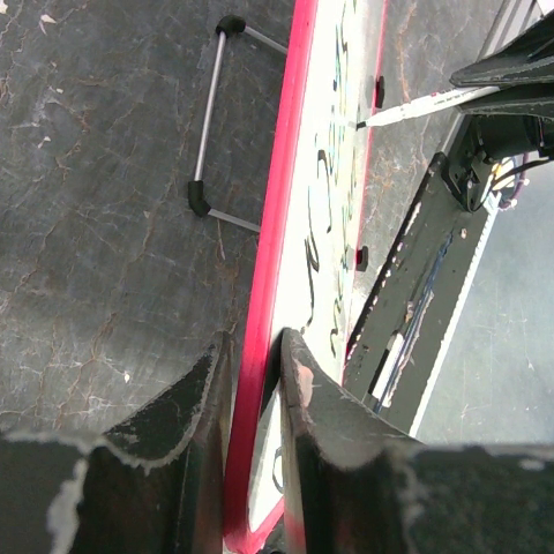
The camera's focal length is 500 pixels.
[INFO] sideways alignment to the white marker at (440, 100) (cm; positive means right): +11
[INFO] remaining TCP advance to the white marker at (440, 100) (cm): 18
